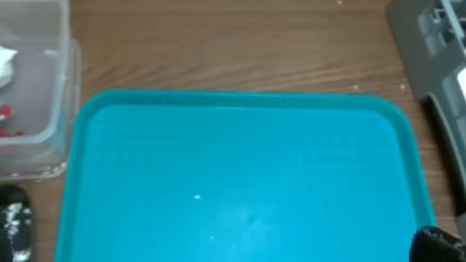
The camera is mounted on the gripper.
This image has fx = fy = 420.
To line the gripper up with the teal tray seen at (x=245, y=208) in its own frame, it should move 4 centimetres right and 25 centimetres down.
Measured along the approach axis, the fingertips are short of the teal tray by 30 centimetres.
